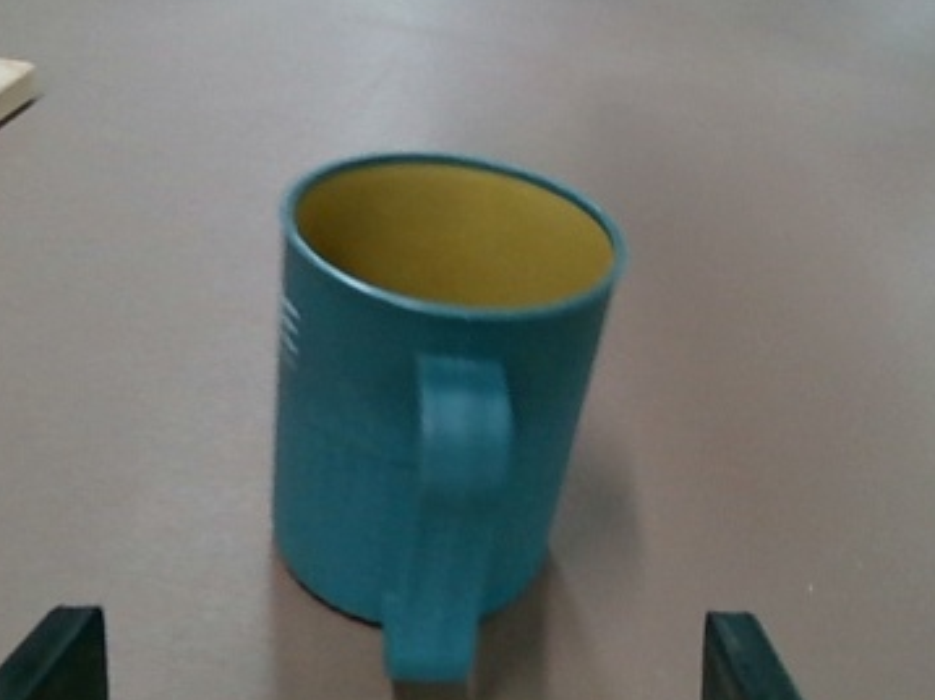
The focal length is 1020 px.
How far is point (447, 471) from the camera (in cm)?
19.3
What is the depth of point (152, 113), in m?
0.51
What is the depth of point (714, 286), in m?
0.43
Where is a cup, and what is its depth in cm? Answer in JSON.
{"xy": [450, 280], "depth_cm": 27.5}
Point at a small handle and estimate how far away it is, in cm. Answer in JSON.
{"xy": [432, 612], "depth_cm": 20.7}
